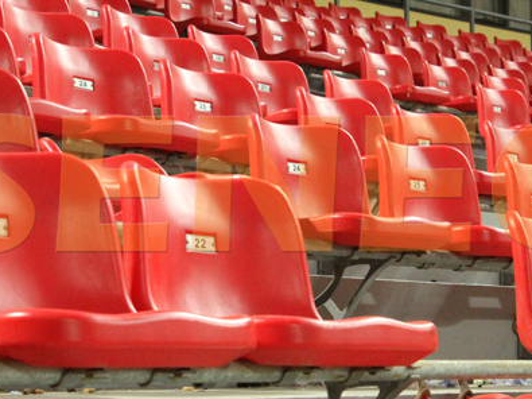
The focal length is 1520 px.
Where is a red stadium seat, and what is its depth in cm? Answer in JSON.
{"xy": [239, 272], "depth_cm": 234.8}
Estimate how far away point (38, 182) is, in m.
2.129
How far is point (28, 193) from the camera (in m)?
2.120
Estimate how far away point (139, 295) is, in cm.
218.6
